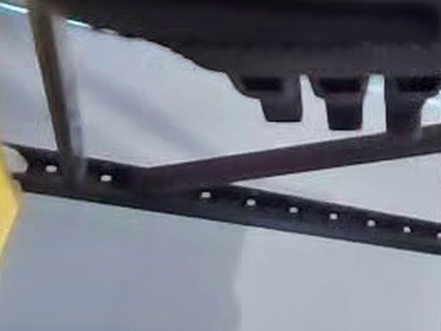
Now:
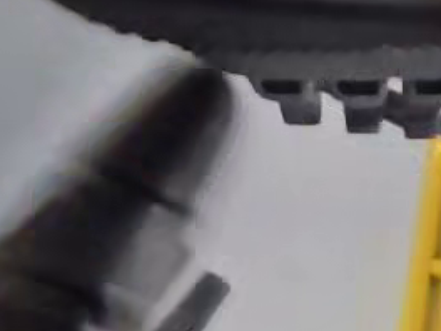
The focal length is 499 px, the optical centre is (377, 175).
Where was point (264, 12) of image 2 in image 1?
on the gripper
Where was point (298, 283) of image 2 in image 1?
out of view
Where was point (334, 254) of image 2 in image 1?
out of view
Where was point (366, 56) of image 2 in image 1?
on the gripper
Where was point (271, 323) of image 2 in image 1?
out of view
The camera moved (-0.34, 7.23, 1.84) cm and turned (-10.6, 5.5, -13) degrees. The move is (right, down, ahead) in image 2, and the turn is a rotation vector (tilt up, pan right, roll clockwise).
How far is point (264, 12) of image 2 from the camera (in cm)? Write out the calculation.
Match in image 1: it moves with the camera, so can't triangulate
Depth ≈ 5.7 cm
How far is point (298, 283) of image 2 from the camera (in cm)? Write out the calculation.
Match in image 1: out of view, so can't triangulate
Depth ≈ 64.0 cm
